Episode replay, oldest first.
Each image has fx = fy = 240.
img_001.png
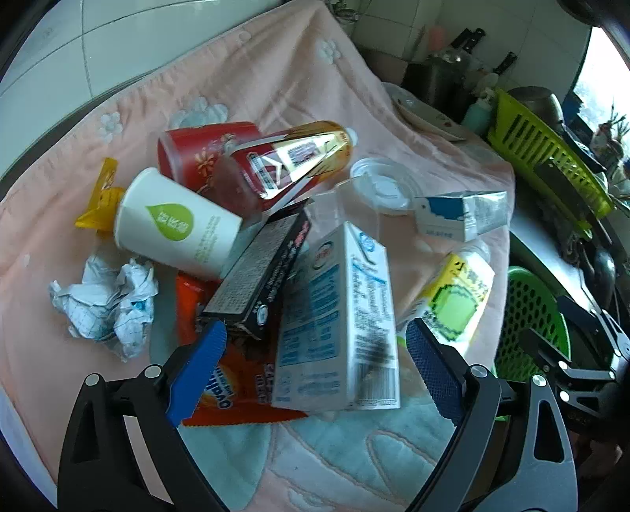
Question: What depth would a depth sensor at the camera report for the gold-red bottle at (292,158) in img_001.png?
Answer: around 192 millimeters

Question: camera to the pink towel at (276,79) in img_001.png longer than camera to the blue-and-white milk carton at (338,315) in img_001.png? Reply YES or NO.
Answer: YES

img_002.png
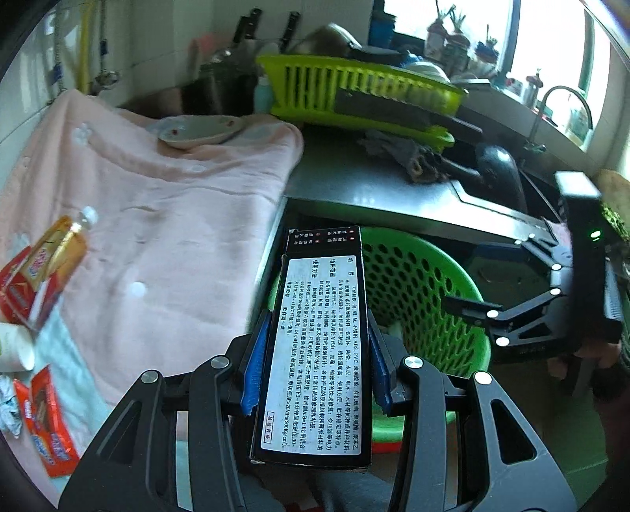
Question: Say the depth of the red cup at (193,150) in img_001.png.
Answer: around 178 millimeters

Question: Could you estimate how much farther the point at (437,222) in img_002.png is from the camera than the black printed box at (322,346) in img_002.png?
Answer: around 229 millimeters

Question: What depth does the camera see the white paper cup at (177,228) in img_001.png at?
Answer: around 136 millimeters

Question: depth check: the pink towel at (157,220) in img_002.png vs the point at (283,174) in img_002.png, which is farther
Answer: the point at (283,174) in img_002.png

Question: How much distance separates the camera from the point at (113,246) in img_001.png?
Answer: around 152 millimeters

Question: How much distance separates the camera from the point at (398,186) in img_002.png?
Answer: around 362 millimeters

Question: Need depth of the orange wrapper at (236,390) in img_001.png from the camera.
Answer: around 129 millimeters

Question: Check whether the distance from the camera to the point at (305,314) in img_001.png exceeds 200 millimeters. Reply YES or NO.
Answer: NO

